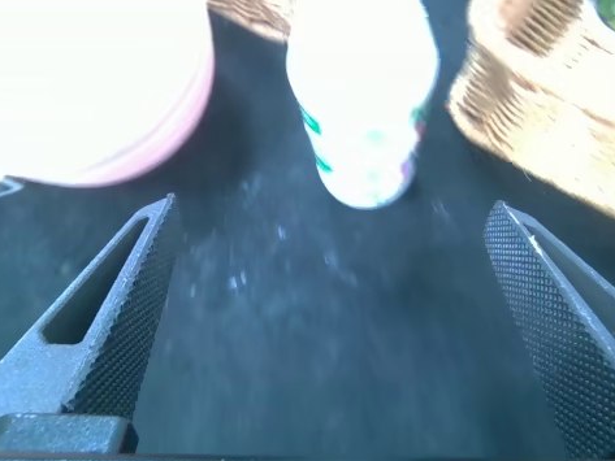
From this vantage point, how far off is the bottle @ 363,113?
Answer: Around 14.4 cm.
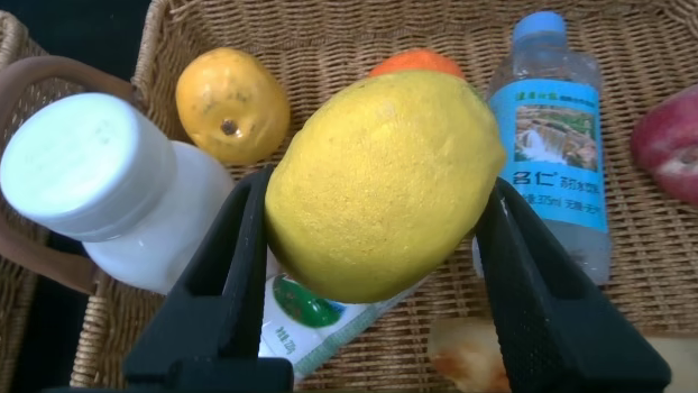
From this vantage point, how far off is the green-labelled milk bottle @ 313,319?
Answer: Around 17.1 cm.
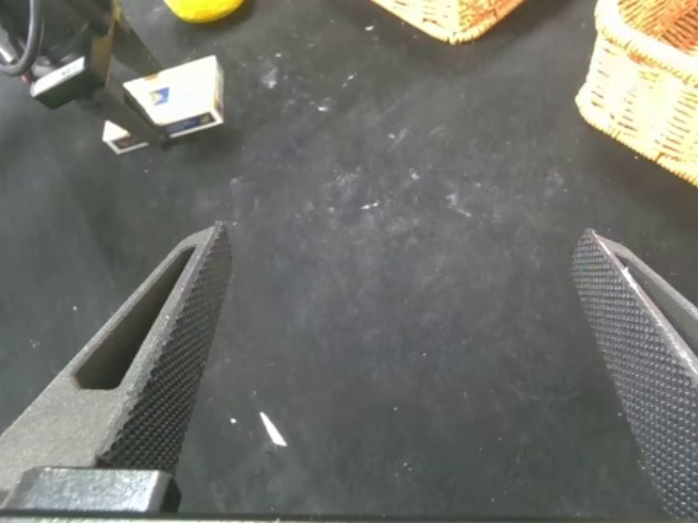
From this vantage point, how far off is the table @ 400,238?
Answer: Around 29.4 cm.
